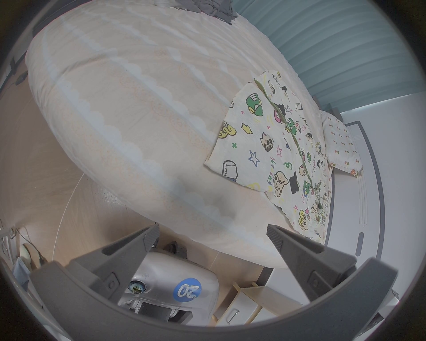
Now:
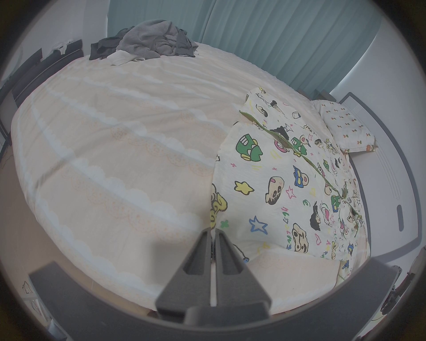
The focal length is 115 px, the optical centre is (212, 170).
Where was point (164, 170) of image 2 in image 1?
[188, 85]
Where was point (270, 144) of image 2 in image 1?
[269, 110]
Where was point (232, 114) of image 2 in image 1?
[247, 77]
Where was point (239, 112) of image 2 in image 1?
[254, 79]
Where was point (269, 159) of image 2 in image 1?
[266, 120]
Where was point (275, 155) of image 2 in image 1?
[270, 119]
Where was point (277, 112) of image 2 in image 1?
[284, 95]
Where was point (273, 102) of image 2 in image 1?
[284, 87]
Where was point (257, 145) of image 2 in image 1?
[261, 105]
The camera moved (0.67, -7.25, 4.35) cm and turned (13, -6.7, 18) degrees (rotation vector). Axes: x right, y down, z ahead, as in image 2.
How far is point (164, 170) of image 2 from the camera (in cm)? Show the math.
Match in image 1: (188, 85)
Lens distortion: too large to triangulate
Estimated depth ≈ 12.2 cm
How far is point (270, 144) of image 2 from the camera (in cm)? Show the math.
Match in image 1: (269, 110)
Lens distortion: too large to triangulate
Estimated depth ≈ 18.9 cm
